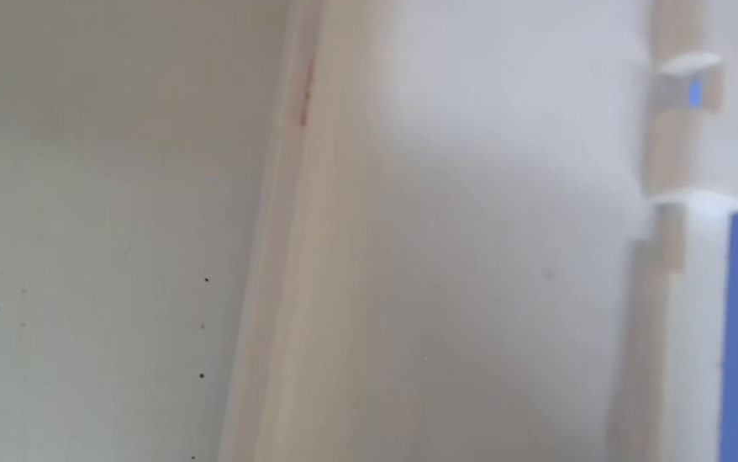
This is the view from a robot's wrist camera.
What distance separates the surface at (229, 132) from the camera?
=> 27.6 cm
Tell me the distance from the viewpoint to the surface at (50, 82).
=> 25.6 cm
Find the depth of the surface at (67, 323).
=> 24.5 cm
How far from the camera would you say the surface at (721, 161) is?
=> 7.4 cm
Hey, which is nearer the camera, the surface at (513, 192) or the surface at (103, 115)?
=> the surface at (513, 192)
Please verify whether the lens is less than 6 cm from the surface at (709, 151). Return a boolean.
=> false
